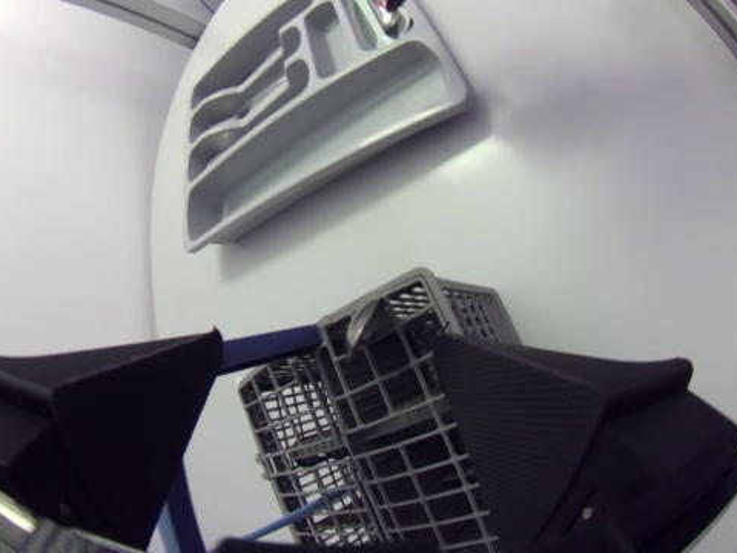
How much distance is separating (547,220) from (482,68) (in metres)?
0.14

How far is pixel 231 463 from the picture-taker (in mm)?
403

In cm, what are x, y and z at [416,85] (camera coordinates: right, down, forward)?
(4.8, -17.0, 27.9)

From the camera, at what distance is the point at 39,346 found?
14.62 inches

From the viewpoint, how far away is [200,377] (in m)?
0.09

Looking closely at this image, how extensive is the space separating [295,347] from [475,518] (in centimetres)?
11.3

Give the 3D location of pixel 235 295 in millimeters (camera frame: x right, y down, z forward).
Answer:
(-165, 26, 413)

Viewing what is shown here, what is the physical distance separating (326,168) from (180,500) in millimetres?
255

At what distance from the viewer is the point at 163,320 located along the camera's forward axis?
540 mm

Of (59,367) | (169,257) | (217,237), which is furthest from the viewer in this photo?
(169,257)

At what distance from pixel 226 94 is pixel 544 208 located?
1.376 feet

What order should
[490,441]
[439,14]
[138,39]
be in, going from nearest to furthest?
[490,441] < [439,14] < [138,39]

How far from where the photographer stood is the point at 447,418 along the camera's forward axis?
0.439ft

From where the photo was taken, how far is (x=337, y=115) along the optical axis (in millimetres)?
323

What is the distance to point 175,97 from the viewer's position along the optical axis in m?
0.62

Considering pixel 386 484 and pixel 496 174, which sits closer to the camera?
pixel 386 484

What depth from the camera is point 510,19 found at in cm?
22.5

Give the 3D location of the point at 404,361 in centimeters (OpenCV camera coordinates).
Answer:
(1.7, 3.8, 15.4)

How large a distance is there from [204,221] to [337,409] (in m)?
0.34

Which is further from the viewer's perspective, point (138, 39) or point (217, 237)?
point (138, 39)

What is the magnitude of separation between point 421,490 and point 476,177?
0.21 m

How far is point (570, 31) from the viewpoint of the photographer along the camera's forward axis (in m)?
0.20

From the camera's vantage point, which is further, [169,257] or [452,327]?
[169,257]
